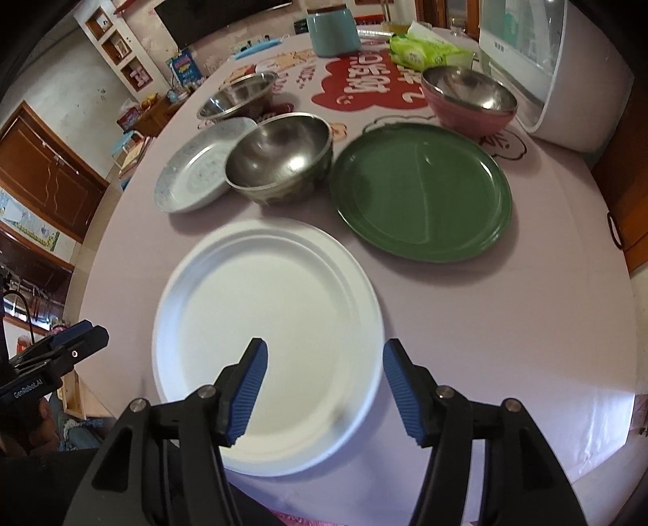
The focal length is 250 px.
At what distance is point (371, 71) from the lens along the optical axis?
0.335 m

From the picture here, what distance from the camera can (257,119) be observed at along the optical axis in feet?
1.103

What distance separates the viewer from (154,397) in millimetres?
208

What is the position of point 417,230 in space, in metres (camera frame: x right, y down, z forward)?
(0.079, -0.041, 0.200)

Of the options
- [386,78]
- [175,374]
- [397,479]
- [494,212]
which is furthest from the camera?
[386,78]

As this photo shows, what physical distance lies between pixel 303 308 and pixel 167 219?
0.254 m

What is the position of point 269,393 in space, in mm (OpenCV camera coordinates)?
(-45, 94, 185)

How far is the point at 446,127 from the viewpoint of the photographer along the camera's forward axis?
0.783ft

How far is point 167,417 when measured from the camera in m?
0.063

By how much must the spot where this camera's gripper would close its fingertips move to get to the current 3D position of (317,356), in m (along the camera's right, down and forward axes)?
(-0.007, 0.024, 0.059)

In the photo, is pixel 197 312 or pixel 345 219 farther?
pixel 197 312

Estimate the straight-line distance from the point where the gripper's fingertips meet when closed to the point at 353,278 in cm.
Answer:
7.0

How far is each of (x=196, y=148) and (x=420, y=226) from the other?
35.7 cm

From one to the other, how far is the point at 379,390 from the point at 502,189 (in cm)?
21.2

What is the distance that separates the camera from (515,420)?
0.053 meters

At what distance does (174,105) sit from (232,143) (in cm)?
226.3

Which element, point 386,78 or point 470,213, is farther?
point 386,78

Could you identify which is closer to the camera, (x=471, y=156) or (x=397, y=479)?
(x=397, y=479)

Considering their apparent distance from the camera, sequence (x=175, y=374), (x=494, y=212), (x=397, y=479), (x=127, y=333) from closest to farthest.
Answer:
1. (x=397, y=479)
2. (x=494, y=212)
3. (x=175, y=374)
4. (x=127, y=333)

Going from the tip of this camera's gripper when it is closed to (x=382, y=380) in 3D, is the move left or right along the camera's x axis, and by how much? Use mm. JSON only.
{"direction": "right", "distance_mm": 41}

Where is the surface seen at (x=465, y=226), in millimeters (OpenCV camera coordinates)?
(123, -45, 188)

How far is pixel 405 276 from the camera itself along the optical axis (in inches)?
7.68

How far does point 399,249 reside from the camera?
189 mm

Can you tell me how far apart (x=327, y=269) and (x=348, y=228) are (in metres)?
0.049

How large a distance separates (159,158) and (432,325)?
562 millimetres

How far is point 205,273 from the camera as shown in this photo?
0.776 feet

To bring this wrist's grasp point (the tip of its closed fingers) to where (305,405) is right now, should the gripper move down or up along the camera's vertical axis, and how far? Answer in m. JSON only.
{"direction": "down", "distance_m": 0.063}
